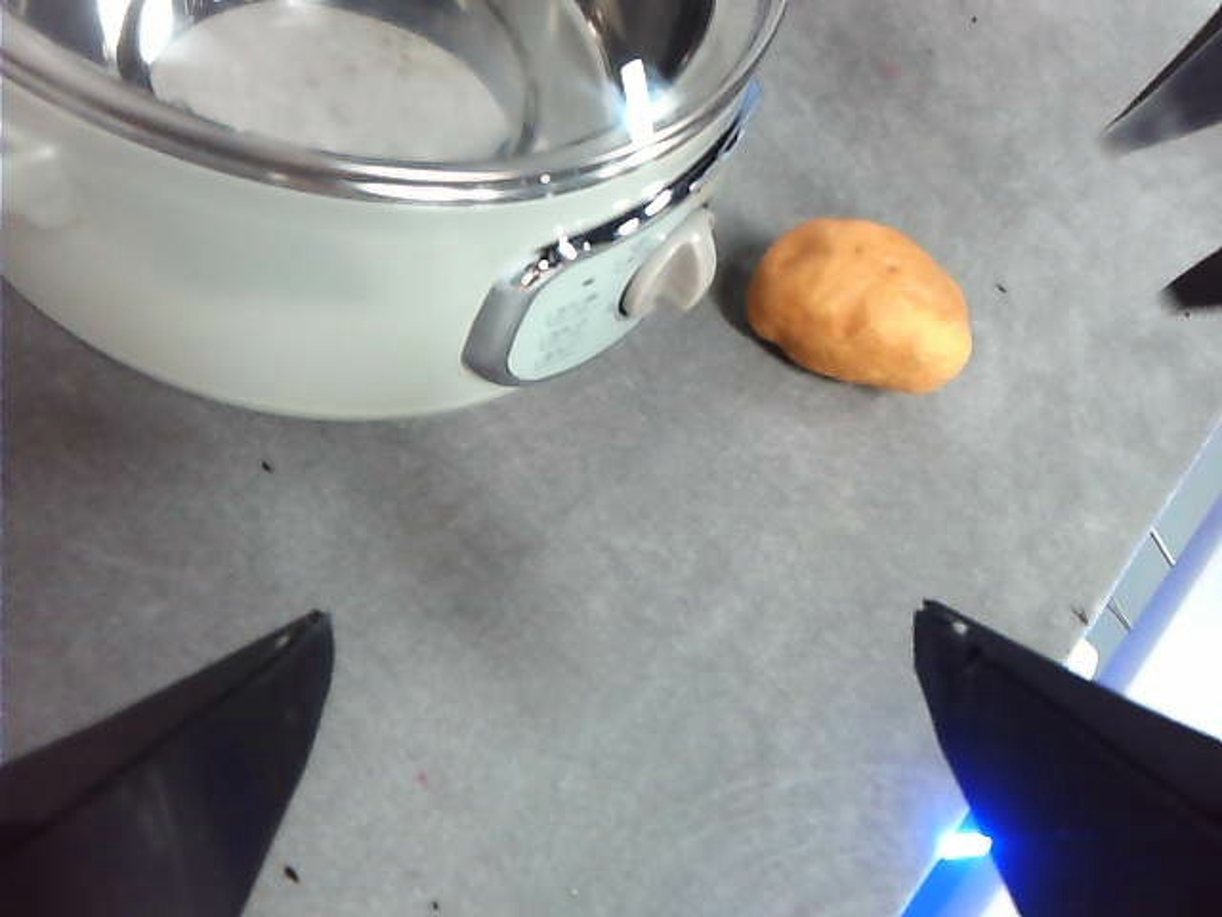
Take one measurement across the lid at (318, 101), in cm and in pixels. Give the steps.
Physical span ≈ 15.4 cm
Endpoints: (52, 101), (734, 101)
Span in pixels = 734 - 52 = 682 px
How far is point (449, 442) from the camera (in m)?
0.313
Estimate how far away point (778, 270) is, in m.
0.349
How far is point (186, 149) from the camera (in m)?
0.172
